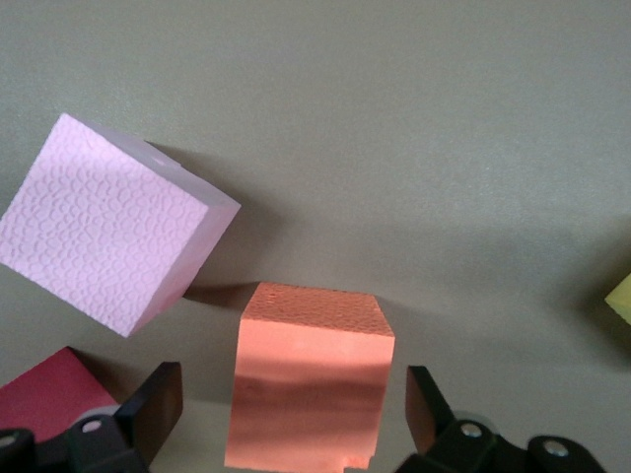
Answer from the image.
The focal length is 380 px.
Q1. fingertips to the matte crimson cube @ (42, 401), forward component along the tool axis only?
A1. 0.006 meters

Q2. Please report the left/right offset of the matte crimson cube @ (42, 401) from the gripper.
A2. 0.115 meters left

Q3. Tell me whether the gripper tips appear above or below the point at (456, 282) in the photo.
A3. Below

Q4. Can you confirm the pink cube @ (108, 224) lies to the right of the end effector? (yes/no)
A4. No

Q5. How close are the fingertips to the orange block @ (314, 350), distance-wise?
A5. 0.032 meters

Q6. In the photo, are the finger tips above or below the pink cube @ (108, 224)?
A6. Below

